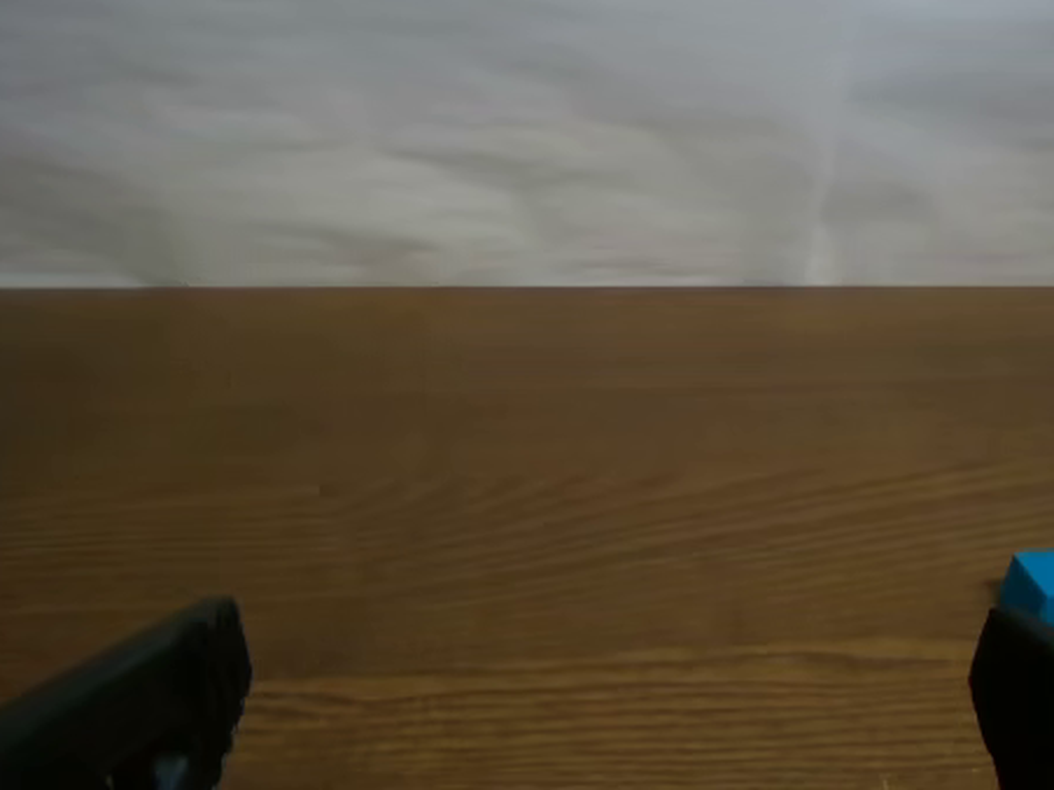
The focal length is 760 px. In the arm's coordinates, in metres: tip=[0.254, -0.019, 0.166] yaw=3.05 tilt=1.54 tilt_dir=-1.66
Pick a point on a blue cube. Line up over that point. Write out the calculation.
Blue cube: at (1050, 590)
Going straight down, the gripper lands: below the picture
Error right in the picture ≈ 0.188 m
Error up in the picture ≈ 0.183 m
Picture right, in the arm's axes = (cos(yaw), sin(yaw)) = (cos(3.05), sin(3.05)) = (-0.996, 0.091)
Picture up, in the arm's axes = (-sin(yaw), cos(yaw)) = (-0.091, -0.996)
Move = error right × picture right + error up × picture up = 0.188 × (-0.996, 0.091) + 0.183 × (-0.091, -0.996) = (-0.204, -0.165) m
Goal = tip + move = (0.254, -0.019) + (-0.204, -0.165) = (0.050, -0.184) m
Length of the move = √((-0.204)² + (-0.165)²) = 0.262 m
Lined up already (within 0.02 m)? 0.262 ≥ 0.02, so no
